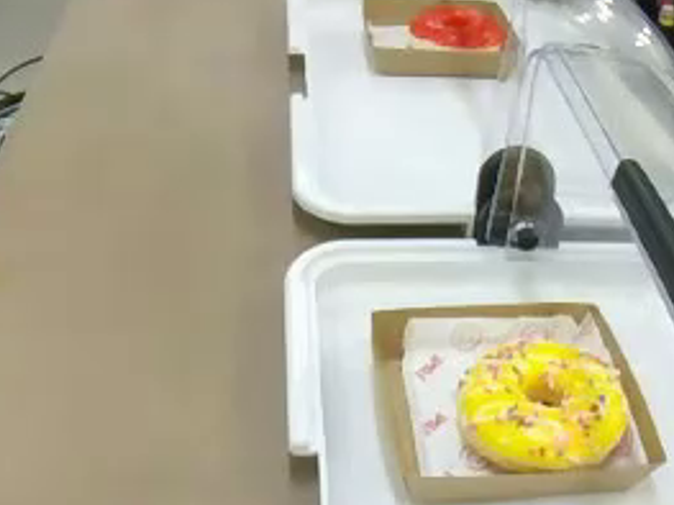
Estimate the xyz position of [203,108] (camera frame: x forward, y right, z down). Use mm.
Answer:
(810, -117, -128)

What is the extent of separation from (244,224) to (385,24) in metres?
0.36

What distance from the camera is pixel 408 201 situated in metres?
0.68

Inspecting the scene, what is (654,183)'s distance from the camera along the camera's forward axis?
381 mm

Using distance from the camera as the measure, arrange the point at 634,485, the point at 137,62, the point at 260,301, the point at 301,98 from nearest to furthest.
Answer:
the point at 634,485 < the point at 260,301 < the point at 301,98 < the point at 137,62

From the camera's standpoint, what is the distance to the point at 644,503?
0.47 metres

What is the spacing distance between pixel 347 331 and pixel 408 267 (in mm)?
68

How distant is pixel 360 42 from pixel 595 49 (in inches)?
17.49

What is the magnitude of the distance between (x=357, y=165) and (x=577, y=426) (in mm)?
321

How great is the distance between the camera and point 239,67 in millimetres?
875

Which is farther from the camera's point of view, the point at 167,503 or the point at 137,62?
the point at 137,62

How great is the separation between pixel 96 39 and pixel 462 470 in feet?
2.14

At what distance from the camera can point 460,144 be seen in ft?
2.47

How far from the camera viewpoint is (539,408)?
1.565 ft

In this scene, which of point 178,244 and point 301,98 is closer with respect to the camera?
point 178,244

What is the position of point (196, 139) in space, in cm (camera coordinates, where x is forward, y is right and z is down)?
(76.5, -11.6, -9.5)

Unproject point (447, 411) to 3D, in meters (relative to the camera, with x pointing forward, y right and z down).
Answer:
(0.517, 0.062, 0.089)

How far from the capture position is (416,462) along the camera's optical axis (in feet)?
1.55

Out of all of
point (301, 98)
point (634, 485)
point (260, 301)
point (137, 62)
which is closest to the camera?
point (634, 485)

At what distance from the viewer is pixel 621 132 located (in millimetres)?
413

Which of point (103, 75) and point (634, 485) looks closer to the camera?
point (634, 485)

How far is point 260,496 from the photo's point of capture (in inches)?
18.74

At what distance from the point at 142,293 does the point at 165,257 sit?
0.130 feet
